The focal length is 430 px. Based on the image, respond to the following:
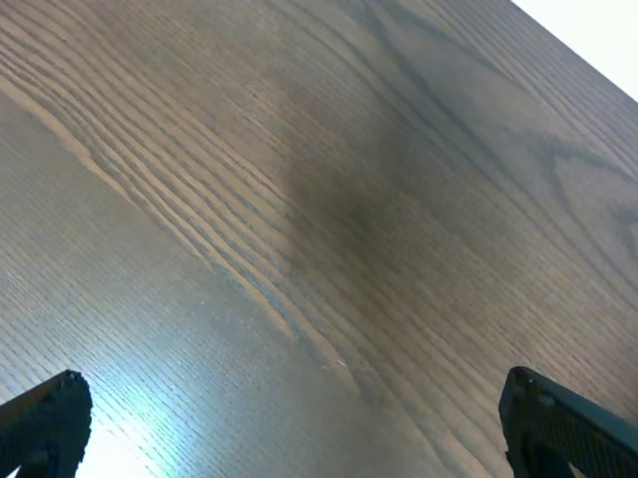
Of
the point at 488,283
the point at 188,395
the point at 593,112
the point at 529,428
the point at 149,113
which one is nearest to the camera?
the point at 529,428

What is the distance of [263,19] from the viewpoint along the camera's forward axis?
1.158 feet

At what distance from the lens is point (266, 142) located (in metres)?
0.33

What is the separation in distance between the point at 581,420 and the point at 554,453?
15mm

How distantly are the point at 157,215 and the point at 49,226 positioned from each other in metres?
0.08

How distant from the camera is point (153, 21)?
1.097ft

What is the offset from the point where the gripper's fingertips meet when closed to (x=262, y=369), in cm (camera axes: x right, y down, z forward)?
(-3.2, 5.9, 20.8)

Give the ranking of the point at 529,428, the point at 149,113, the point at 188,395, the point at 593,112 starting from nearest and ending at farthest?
the point at 529,428 < the point at 188,395 < the point at 149,113 < the point at 593,112

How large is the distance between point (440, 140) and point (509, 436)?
0.983ft

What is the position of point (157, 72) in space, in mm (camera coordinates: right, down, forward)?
(-126, -130, 327)

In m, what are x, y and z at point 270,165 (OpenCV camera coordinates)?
(-0.038, -0.057, 0.331)

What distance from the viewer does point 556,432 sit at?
79 mm

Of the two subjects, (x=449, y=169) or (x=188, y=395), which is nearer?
(x=188, y=395)

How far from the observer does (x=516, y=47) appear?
39.2 centimetres

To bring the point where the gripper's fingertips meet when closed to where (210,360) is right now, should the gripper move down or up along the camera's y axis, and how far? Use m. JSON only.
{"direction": "down", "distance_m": 0.051}

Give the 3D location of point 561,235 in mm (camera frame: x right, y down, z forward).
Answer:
(197, -3, 366)

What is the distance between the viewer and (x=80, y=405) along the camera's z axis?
3.50 inches

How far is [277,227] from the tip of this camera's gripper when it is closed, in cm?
23.4

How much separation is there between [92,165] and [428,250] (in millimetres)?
262

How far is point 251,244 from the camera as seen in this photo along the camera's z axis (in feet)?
1.04

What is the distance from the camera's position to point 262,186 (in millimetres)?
327

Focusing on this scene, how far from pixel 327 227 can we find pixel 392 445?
0.537 ft

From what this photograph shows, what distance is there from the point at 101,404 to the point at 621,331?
0.40m

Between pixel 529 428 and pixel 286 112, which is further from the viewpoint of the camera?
pixel 286 112

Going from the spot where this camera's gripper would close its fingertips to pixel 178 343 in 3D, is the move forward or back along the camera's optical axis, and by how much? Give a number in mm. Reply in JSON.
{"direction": "forward", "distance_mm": 200}

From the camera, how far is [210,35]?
34.1 centimetres

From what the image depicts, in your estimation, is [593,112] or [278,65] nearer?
[278,65]
